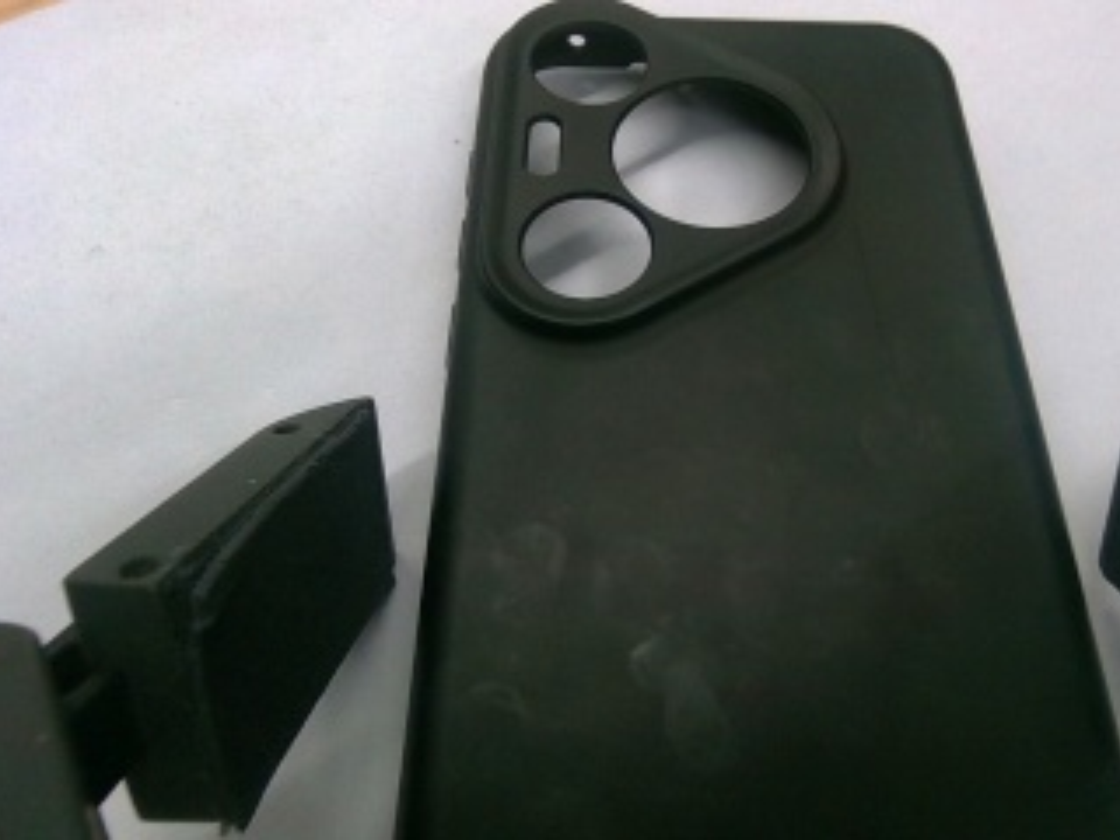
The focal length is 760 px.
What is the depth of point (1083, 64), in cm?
14.3
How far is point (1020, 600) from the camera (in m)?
0.088
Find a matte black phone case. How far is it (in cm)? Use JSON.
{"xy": [754, 642], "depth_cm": 8.5}
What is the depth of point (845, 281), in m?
0.106
